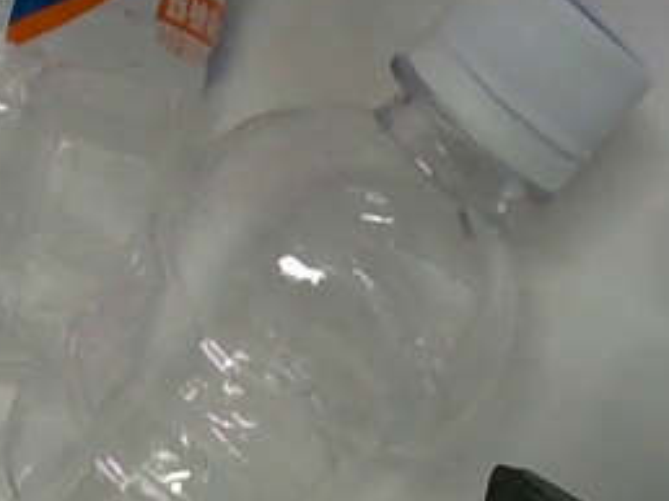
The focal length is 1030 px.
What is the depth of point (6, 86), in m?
0.19
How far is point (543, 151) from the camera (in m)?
0.14
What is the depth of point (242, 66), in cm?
21.9
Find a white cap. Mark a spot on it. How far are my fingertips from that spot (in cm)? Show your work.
Where the fingertips would meet: pixel (197, 499), depth ≈ 14.9 cm
White cap: pixel (530, 73), depth ≈ 13.6 cm
Forward = object depth - fingertip depth = 13.6 - 14.9 = -1.3 cm
Right of the fingertips ≈ 4.5 cm
Down from the fingertips ≈ -5.8 cm
Straight-line distance = sqrt(forward^2 + right^2 + down^2) = sqrt((-1.3)^2 + 4.5^2 + (-5.8)^2) = 7.5 cm
